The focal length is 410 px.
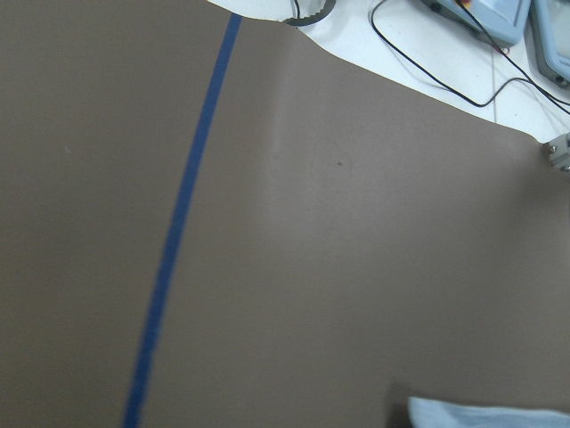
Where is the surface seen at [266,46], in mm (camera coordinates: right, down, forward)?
(-17, -156, 382)

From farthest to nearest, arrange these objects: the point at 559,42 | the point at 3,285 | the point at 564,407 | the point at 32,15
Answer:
the point at 559,42
the point at 564,407
the point at 32,15
the point at 3,285

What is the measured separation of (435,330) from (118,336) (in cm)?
24.4

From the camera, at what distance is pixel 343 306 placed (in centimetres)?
32.1

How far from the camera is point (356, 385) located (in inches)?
11.91

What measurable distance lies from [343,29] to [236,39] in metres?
0.258

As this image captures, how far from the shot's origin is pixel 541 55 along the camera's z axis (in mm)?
703

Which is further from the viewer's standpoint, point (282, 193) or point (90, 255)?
point (282, 193)

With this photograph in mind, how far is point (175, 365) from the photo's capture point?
0.266 m

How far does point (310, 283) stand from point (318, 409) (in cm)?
8.8

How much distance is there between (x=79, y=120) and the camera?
298 mm

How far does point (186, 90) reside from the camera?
1.108 feet

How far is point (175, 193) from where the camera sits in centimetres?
30.5

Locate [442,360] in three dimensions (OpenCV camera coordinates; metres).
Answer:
(0.126, 0.116, 0.334)

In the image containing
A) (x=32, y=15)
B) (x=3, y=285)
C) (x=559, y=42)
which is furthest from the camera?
(x=559, y=42)

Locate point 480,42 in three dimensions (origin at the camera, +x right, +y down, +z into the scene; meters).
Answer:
(0.319, -0.285, 0.677)

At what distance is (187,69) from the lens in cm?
34.5

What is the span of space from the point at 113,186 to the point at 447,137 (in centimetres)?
32.3

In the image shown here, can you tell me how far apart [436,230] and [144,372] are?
0.270 meters

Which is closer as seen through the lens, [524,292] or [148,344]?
[148,344]

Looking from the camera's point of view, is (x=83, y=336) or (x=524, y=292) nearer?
(x=83, y=336)

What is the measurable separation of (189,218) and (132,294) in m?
0.066

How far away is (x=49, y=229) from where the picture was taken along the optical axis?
0.268 meters
